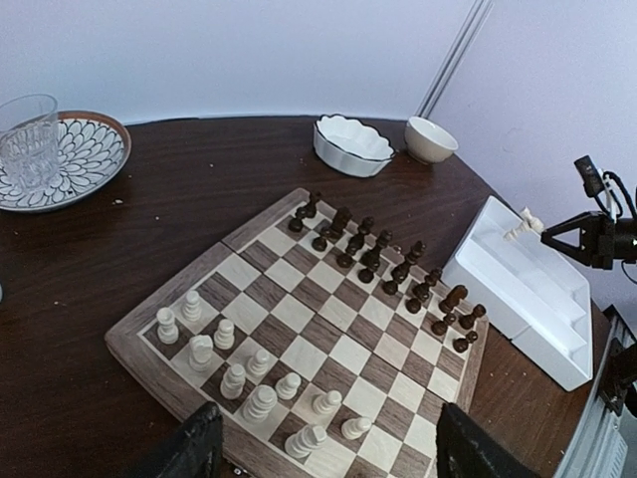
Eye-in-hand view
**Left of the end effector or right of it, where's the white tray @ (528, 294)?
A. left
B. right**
B

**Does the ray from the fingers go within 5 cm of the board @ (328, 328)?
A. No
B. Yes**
A

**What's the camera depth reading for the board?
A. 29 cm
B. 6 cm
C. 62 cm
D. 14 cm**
A

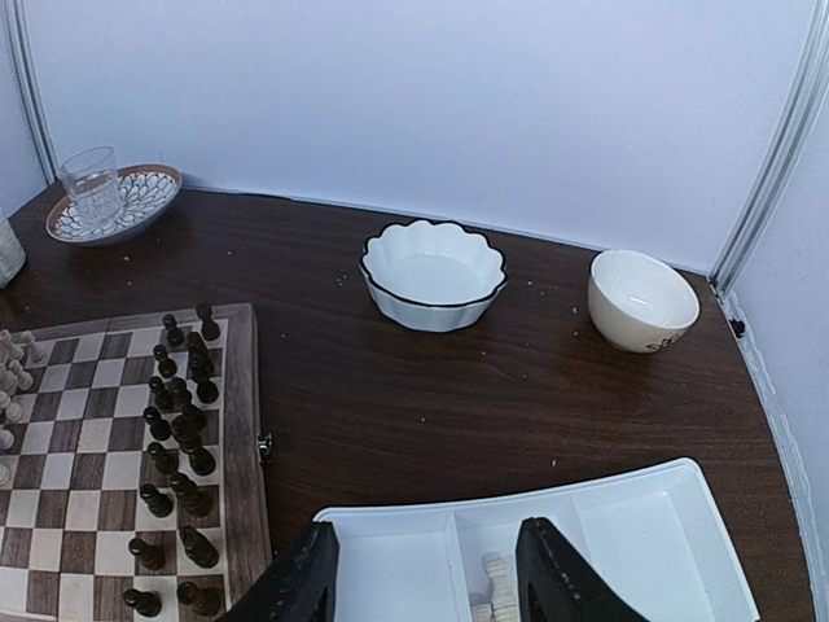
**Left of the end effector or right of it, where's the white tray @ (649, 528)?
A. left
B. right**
B

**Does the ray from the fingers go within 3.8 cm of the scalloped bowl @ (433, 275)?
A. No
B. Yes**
A

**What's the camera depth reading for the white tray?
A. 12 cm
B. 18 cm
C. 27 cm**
C

